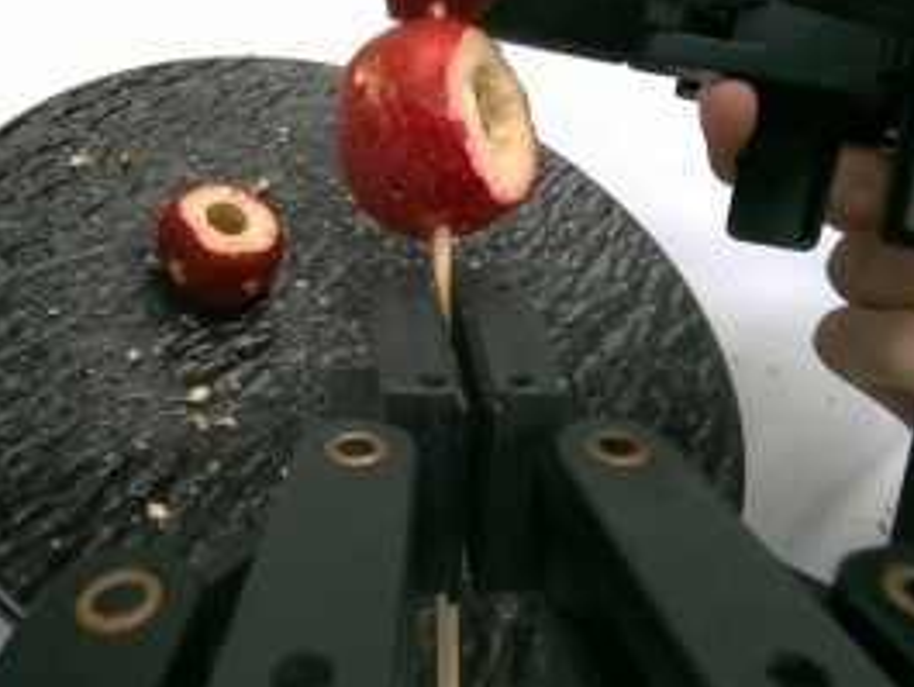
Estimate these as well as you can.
Q: Is the red fruit chunk at (432,122) more than 1.1 centimeters wide, edge to edge? (yes/no)
A: Yes
Q: Please give distance of the wooden skewer at (439,277) from the black plate at (46,353). [centimeters] Tell me briefly.
A: About 10.7 centimeters, straight-line.
